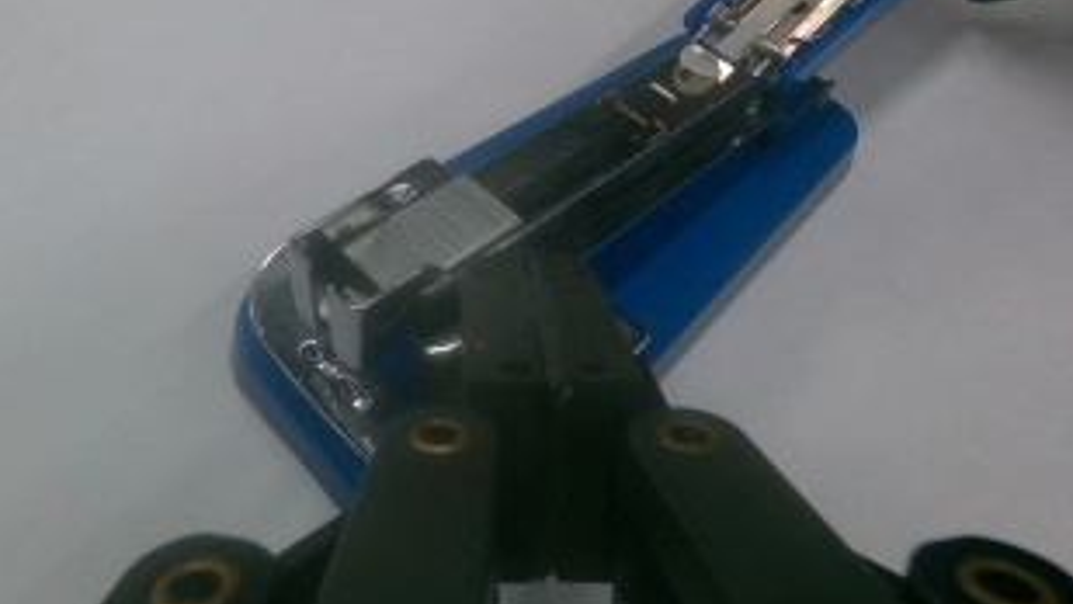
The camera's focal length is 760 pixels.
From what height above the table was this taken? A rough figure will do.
115 mm.

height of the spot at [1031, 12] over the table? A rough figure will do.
0 mm.

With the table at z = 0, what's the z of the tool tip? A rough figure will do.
21 mm.

